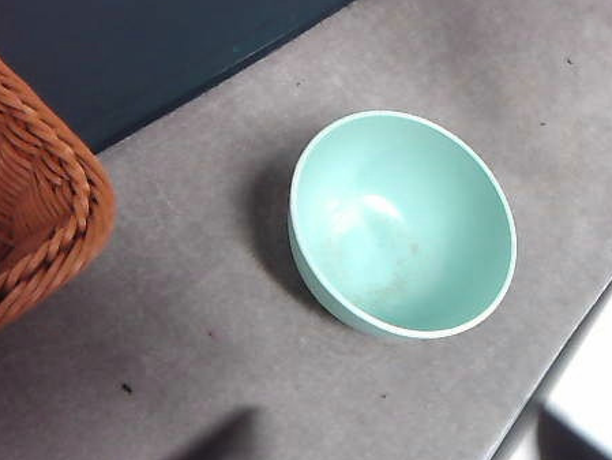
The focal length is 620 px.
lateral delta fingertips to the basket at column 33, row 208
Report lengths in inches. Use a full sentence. The left-right offset of the basket at column 33, row 208 with respect to the end effector is 5.8 inches to the left.
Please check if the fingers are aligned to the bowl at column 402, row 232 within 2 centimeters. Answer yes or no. No.
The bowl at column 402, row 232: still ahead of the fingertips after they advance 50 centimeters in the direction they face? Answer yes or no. No.
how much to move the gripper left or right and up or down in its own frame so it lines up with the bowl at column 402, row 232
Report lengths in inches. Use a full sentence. Aligning the claw with the bowl at column 402, row 232 in the gripper frame takes 0.1 inches to the right and 1.4 inches down.
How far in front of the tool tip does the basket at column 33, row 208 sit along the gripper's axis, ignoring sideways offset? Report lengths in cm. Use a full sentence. Along the tool axis, the basket at column 33, row 208 sits beyond the tool tip by 13.7 centimeters.
